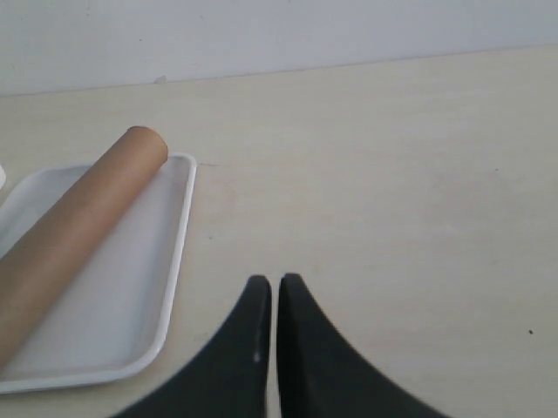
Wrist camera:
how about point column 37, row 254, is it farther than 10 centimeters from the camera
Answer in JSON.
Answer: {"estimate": true}
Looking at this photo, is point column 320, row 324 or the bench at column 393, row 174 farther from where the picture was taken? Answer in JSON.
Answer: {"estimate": "bench at column 393, row 174"}
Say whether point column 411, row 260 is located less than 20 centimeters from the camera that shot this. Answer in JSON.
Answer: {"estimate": false}
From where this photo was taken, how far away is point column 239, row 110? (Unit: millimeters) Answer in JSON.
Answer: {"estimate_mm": 582}
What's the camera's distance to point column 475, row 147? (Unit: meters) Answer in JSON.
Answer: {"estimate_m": 0.451}
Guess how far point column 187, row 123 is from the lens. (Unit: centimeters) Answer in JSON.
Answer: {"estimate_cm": 56.9}
